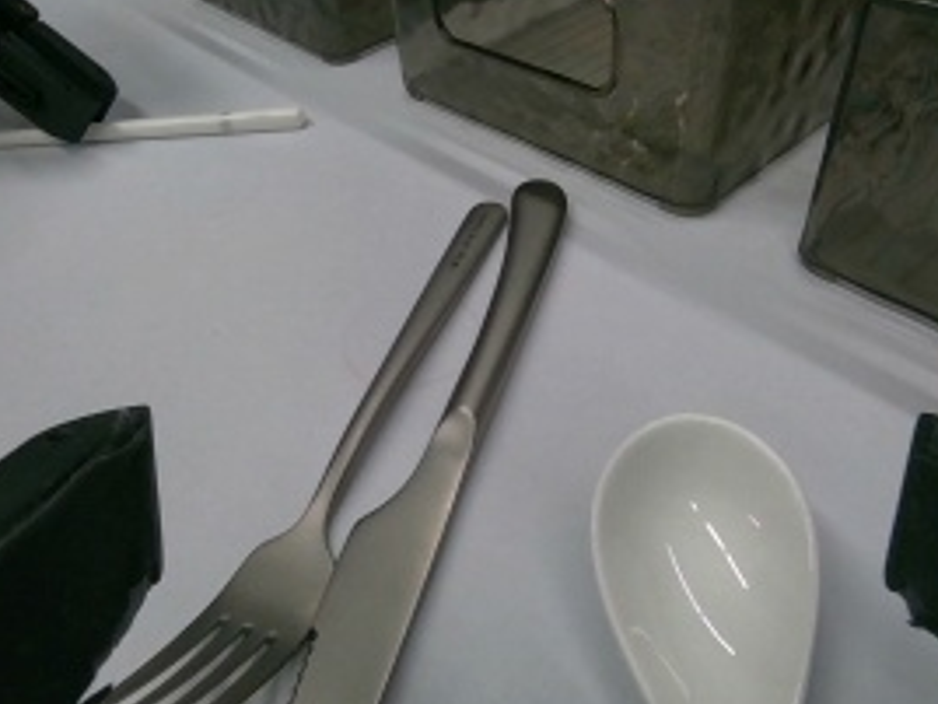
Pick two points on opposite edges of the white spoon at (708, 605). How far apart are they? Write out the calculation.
Real span ~ 3.7 cm
Edges: (607, 605), (817, 605)
Apparent span = 817 - 607 = 210 px
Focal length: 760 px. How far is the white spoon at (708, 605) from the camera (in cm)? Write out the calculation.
Distance = focal length * real span / apparent span = 760 * 3.7 / 210 = 13.4 cm
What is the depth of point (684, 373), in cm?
19.3
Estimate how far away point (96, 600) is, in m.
0.077
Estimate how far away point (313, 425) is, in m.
0.196
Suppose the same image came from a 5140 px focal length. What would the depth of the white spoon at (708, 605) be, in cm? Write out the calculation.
Distance = focal length * real span / apparent span = 5140 * 3.7 / 210 = 90.6 cm
